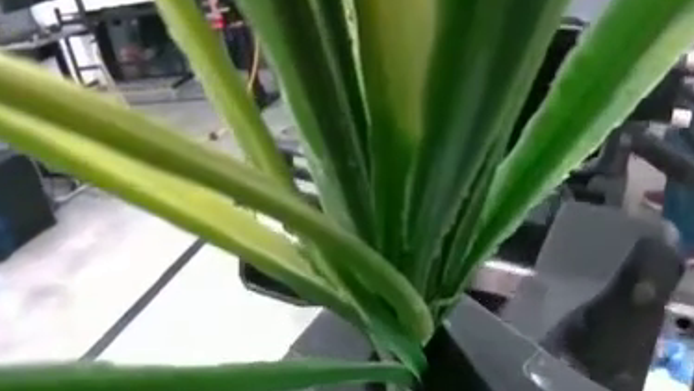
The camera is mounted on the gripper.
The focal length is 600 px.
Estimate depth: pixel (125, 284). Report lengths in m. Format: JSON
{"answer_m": 2.818}
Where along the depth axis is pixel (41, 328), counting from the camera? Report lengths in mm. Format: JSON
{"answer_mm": 2596}
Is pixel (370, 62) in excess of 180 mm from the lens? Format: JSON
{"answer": false}
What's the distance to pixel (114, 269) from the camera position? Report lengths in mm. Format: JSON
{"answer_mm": 2962}
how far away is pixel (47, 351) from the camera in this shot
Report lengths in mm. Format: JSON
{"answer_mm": 2454}
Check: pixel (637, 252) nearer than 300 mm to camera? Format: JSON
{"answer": true}
